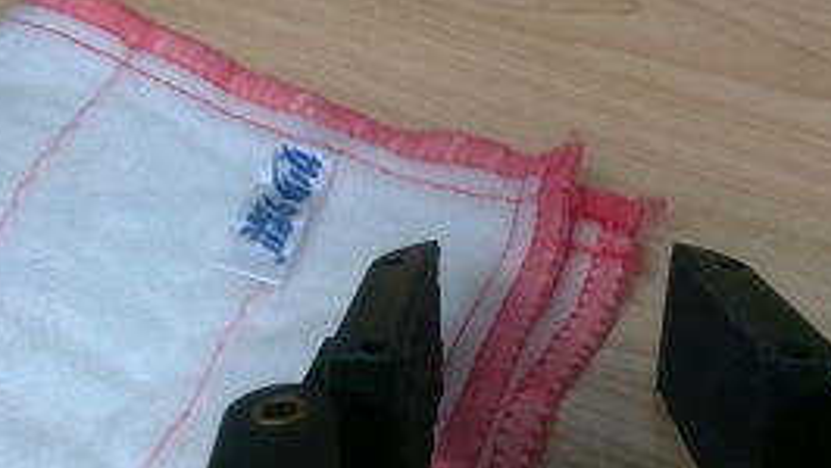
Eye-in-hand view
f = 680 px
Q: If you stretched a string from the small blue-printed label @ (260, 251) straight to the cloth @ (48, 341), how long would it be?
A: 0.04 meters
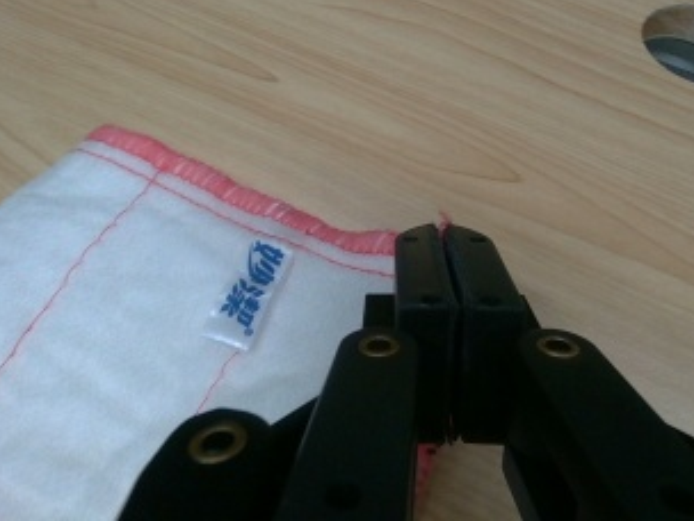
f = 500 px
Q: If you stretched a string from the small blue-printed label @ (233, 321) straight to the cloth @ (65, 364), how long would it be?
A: 0.05 meters
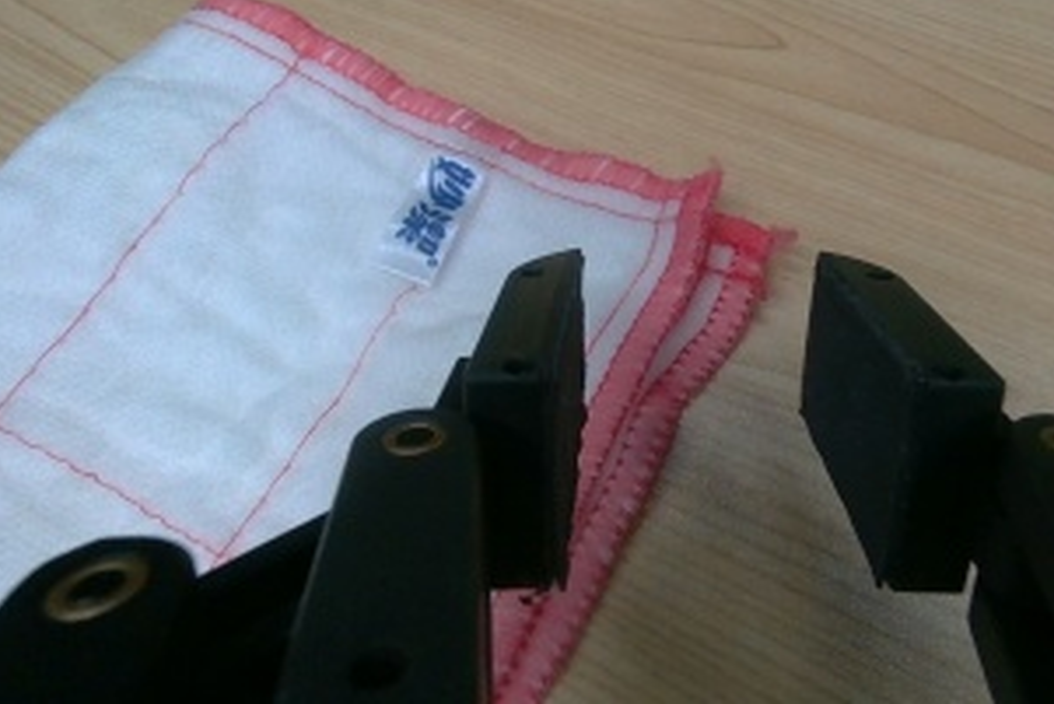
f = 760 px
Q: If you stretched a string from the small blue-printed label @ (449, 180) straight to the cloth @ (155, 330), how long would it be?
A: 0.06 meters
